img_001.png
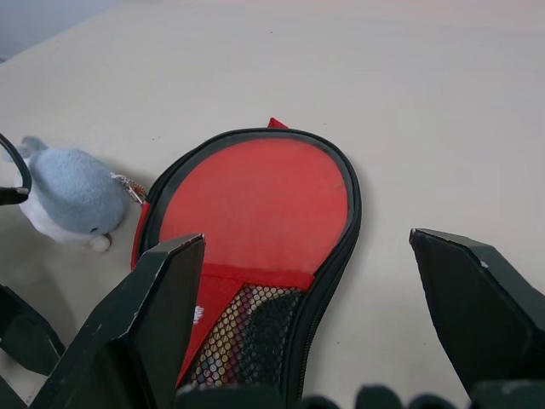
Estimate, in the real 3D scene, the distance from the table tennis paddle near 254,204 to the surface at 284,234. 37 millimeters
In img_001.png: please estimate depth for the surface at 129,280 70 millimeters
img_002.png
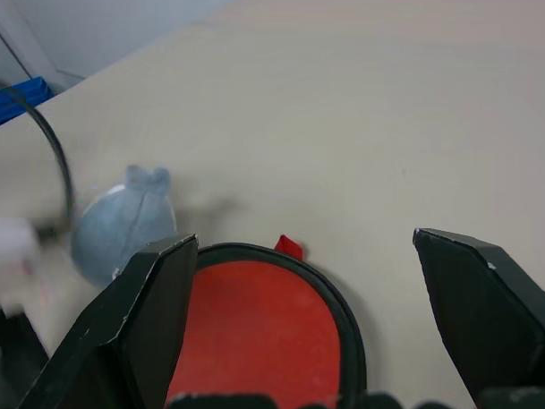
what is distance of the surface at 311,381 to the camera 197 millimeters
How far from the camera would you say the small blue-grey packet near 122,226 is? 274 millimeters
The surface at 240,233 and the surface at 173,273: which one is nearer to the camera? the surface at 173,273
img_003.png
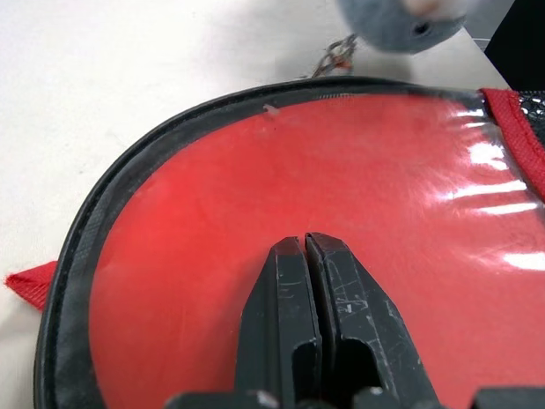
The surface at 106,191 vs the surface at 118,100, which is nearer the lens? the surface at 106,191
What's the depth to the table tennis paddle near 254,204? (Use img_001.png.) 254 millimeters
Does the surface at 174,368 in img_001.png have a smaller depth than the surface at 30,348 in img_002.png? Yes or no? yes
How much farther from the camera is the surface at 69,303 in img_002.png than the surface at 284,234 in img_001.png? 58 millimeters
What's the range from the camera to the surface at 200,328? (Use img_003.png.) 95 millimeters
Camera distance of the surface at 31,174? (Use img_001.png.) 230 millimeters
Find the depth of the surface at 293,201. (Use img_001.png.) 249 millimeters
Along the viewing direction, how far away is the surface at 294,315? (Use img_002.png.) 225 millimeters
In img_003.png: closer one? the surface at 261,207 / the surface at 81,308 the surface at 81,308
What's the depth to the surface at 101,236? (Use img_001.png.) 260 millimeters
